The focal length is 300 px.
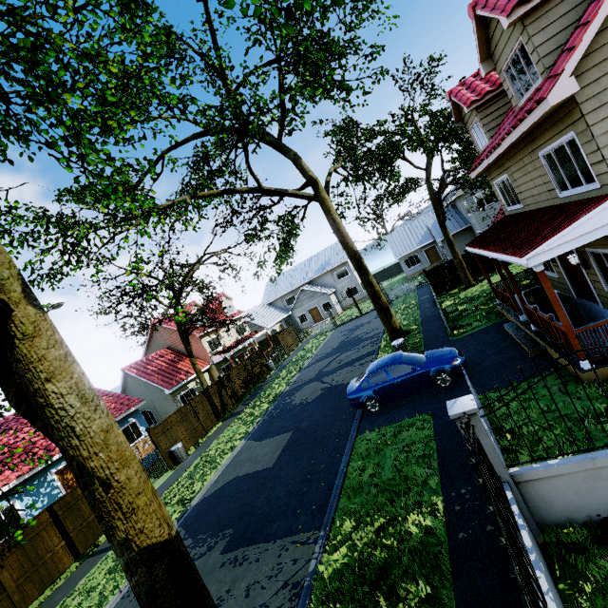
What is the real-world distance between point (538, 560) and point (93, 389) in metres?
5.31

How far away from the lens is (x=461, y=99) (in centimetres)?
1142

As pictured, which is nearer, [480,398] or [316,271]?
[480,398]

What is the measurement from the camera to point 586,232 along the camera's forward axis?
259 inches

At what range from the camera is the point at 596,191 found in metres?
6.98

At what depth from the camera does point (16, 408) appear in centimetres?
298

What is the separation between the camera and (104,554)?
11555mm

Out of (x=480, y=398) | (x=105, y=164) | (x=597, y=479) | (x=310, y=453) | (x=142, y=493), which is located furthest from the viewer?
(x=310, y=453)

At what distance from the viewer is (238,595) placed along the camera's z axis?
689 centimetres

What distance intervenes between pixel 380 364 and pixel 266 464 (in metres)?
6.04

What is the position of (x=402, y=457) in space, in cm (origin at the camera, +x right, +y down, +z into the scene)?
(269, 420, 831)

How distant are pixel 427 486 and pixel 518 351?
6.05 meters

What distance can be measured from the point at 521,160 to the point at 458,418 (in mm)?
9271

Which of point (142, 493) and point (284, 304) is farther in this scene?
point (284, 304)

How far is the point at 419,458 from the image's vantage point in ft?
26.1

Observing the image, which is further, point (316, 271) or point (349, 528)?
point (316, 271)

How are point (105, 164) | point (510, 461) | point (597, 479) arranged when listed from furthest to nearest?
point (510, 461) → point (105, 164) → point (597, 479)

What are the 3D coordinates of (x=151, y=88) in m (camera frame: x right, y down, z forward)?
(-2.93, -4.13, 5.83)

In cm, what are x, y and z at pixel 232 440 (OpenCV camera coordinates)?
(-386, 734, 1638)

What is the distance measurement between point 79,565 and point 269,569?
9.86m

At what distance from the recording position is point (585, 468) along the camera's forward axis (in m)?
4.45

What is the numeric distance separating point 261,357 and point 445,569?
969 inches

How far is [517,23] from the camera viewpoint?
6.72 meters
